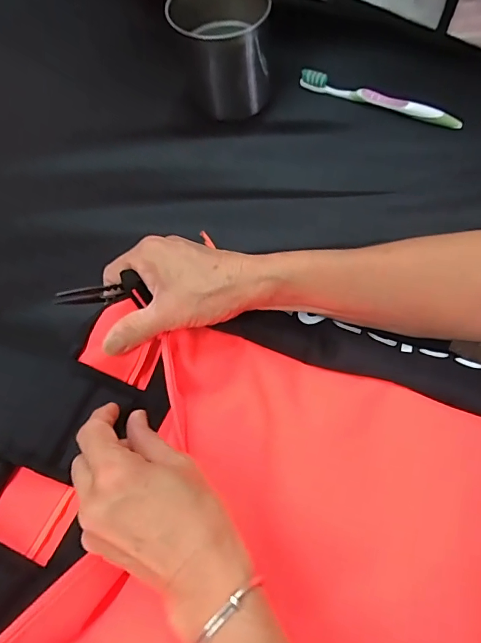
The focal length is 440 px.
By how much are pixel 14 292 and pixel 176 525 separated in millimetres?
305

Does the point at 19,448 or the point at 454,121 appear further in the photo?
the point at 454,121

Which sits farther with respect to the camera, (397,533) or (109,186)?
(109,186)

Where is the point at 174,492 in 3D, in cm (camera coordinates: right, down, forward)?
(-3.7, 9.9, 24.7)

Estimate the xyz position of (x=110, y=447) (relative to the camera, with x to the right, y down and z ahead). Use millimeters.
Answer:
(-76, 76, 262)

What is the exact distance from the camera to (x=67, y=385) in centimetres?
33.2

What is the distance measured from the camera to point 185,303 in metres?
0.314

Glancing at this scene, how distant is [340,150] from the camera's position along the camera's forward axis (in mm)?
477

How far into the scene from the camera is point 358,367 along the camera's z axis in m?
0.326

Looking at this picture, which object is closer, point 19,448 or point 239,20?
point 19,448

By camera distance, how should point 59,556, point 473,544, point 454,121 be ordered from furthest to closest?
point 454,121 → point 59,556 → point 473,544

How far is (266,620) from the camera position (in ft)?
0.716

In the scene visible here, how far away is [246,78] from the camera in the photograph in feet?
1.574

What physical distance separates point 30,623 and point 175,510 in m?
0.102

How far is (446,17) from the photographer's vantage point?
48.4 cm

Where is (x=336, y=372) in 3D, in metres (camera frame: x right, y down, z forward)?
(0.076, 0.040, 0.331)

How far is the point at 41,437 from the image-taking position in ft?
1.049

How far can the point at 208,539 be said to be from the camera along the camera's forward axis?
238mm

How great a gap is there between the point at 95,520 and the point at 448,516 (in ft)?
0.743

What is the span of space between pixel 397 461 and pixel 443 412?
0.157 ft

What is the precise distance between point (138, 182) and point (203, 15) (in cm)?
18.6

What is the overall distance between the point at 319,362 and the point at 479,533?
0.161 meters

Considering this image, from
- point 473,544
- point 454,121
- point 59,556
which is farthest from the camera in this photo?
point 454,121
